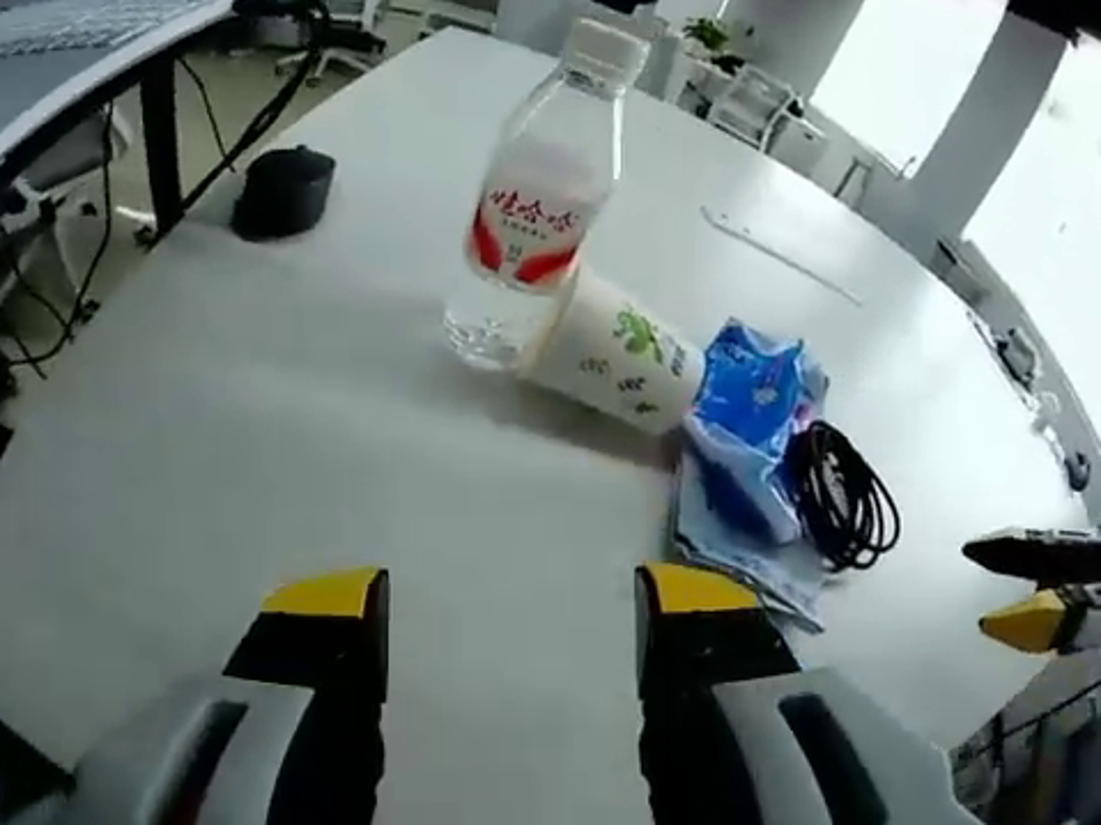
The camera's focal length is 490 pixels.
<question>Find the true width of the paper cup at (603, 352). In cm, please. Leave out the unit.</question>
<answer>5.2</answer>
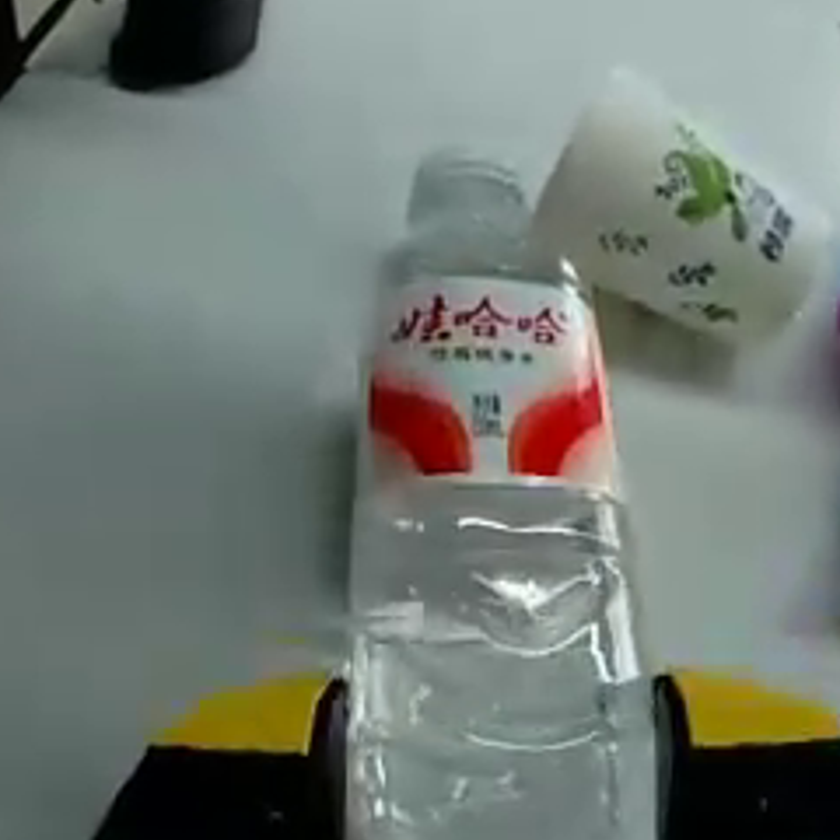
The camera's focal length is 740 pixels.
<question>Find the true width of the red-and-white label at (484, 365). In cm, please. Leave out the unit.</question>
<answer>4.5</answer>
